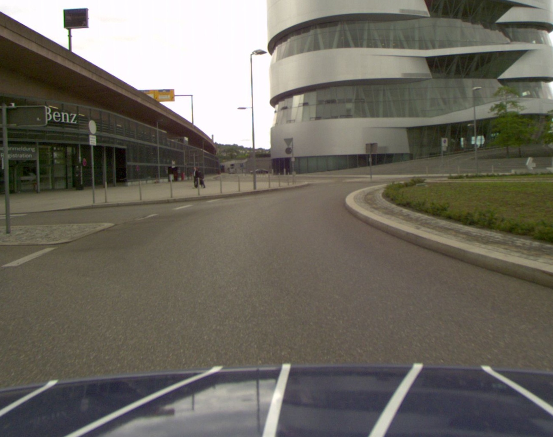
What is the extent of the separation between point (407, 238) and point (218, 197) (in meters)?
14.2

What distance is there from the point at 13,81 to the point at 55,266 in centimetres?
3140

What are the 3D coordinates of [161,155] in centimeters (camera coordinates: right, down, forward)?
(-1500, -833, 5038)

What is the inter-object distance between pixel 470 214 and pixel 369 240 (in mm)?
3243

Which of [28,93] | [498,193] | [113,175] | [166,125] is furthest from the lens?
[166,125]

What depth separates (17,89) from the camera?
31.3 metres

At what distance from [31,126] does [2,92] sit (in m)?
25.9

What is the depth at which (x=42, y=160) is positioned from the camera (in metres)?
37.6

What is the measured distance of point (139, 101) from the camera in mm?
47368

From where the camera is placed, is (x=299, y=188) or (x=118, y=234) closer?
(x=118, y=234)

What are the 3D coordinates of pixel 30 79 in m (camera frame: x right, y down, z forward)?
(-21.93, -12.45, 34.02)

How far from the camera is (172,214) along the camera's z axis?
14.8 meters

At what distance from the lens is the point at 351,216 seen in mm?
10732

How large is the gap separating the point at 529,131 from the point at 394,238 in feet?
235

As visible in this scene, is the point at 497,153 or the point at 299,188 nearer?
the point at 299,188

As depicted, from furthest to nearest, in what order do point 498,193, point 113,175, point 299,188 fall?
point 113,175, point 299,188, point 498,193

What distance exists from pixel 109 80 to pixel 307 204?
32.5 meters

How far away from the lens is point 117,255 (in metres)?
7.93

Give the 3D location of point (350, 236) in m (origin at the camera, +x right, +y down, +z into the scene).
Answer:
(1.60, 0.35, 8.53)

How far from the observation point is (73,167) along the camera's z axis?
124 ft

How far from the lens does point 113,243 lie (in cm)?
930

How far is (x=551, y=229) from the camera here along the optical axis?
23.5 ft
